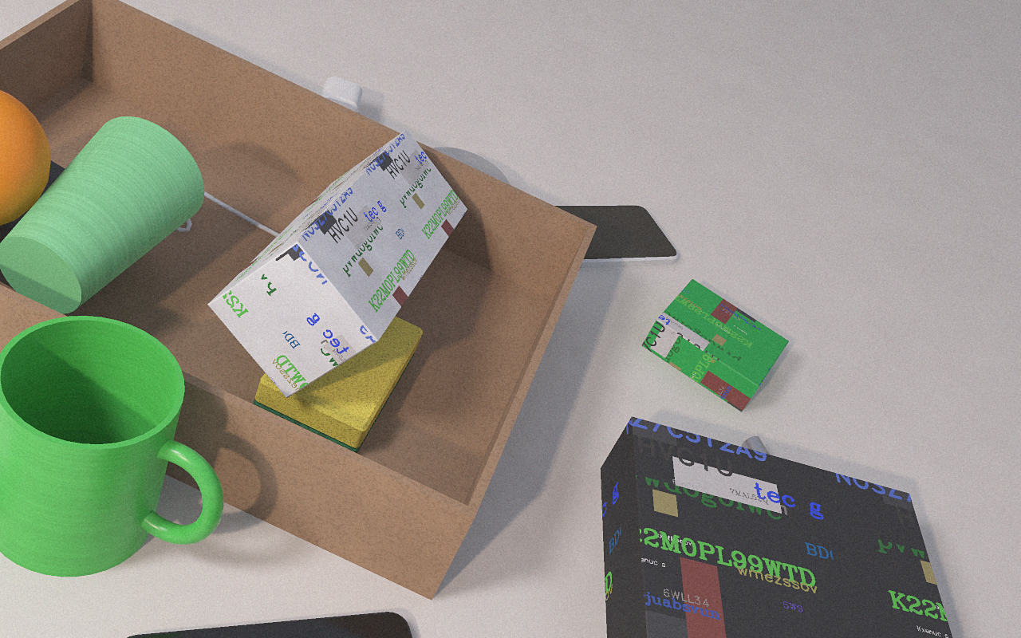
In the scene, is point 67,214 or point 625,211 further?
point 625,211

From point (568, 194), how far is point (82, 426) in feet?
1.60

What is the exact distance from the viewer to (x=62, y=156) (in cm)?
80.8

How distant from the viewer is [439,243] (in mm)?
758

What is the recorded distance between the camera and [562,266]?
859 mm

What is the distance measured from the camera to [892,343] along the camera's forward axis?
3.285 feet

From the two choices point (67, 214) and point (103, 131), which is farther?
point (103, 131)

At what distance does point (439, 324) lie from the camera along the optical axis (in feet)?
2.67

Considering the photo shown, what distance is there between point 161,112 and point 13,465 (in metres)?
0.41

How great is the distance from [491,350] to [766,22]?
2.607 ft

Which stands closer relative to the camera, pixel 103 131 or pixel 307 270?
pixel 307 270

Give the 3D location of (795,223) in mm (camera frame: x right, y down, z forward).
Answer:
(265, -89, 1095)

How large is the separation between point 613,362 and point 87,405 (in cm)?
37.9

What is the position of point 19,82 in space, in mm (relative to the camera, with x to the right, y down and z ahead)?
(-331, -159, 794)

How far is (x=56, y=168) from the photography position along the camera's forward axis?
74.2 cm

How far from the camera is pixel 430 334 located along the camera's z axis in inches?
31.65

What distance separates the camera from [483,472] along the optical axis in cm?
62.8
